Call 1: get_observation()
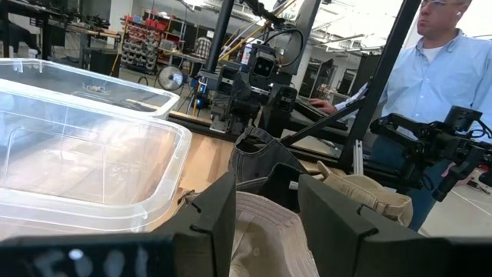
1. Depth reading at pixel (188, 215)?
~67 millimeters
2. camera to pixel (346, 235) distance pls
~67 millimeters
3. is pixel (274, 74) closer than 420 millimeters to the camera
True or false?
false
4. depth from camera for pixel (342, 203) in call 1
~77 millimeters
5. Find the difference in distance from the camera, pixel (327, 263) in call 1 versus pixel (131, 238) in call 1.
~43 millimeters
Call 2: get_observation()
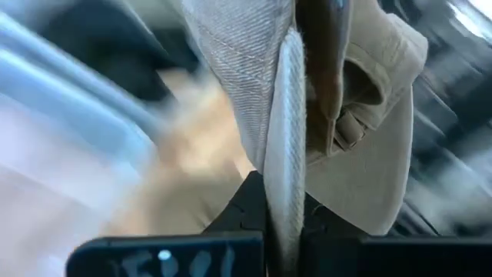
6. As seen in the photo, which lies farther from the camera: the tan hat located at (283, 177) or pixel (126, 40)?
pixel (126, 40)
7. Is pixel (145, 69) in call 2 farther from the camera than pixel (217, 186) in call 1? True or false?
true
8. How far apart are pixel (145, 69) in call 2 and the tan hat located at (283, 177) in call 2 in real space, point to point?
~410 millimeters
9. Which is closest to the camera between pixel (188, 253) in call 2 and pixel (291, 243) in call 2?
pixel (188, 253) in call 2
